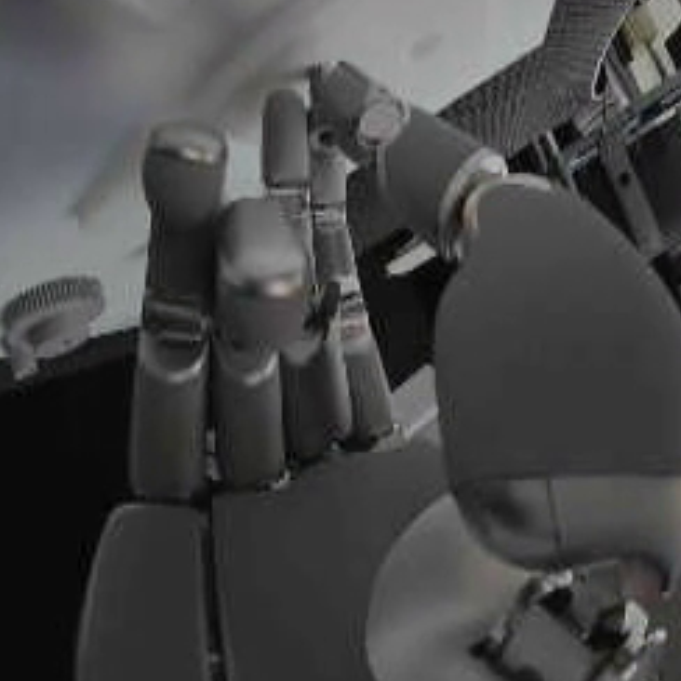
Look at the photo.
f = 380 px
Query: how far between the spot at pixel (244, 29) and the spot at pixel (272, 43)
In m, please.
Result: 0.011 m.
Query: Where along the depth axis is the spot at pixel (99, 34), counting from the camera?
1: 0.071 m
2: 0.131 m
3: 0.241 m
4: 0.444 m
Result: 1
Query: Say how far the spot at pixel (129, 62) is from the spot at pixel (154, 87). In m, please.
Result: 0.014 m.
Query: Tell me which of the spot at pixel (85, 168) and the spot at pixel (244, 29) sits nearer to the lens.
1: the spot at pixel (244, 29)
2: the spot at pixel (85, 168)
Result: 1
Query: Let me know the depth of the spot at pixel (129, 62).
1: 0.016 m
2: 0.048 m
3: 0.084 m
4: 0.028 m
Result: 3
Query: What is the depth value of the spot at pixel (654, 244)?
1: 0.852 m
2: 1.338 m
Result: 1
